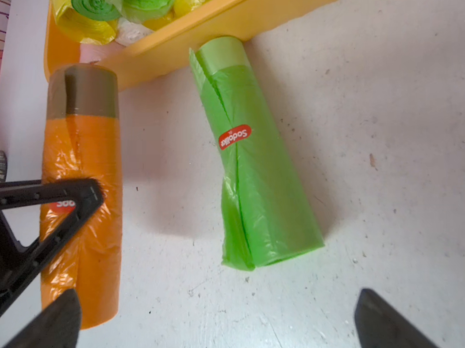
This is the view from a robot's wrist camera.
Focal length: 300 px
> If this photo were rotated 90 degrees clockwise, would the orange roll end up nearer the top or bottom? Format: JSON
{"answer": "top"}
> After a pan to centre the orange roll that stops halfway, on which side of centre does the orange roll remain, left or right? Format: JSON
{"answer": "left"}
